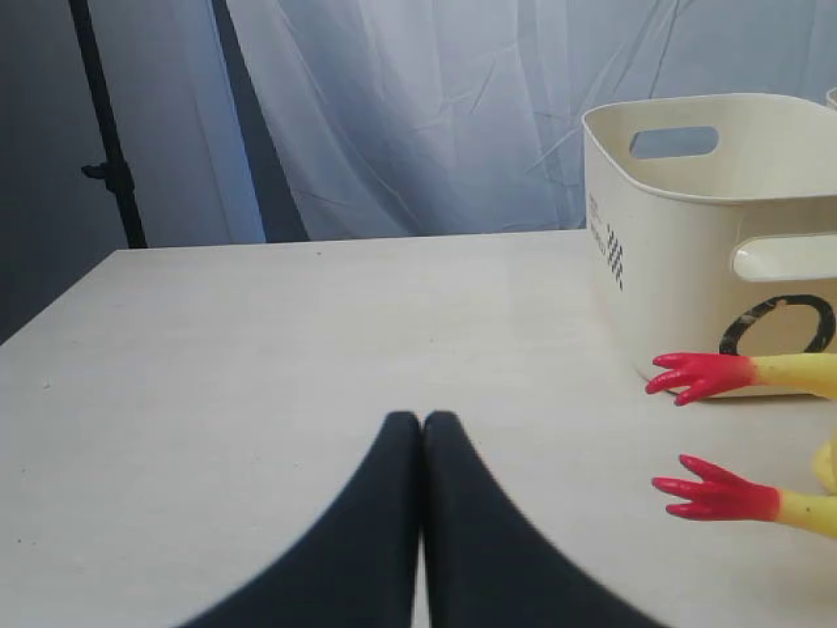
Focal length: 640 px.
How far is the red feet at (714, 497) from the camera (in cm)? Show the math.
True span ≈ 2.1 cm
Endpoints: (709, 520), (722, 469)
Apparent span = sqrt((722 - 709)^2 + (520 - 469)^2) = 53 px
Distance from the camera = focal length * true span / apparent span = 640 * 2.1 / 53 = 25.4 cm
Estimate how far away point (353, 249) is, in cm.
68.7
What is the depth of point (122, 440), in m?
0.44
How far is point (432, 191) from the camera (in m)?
0.89
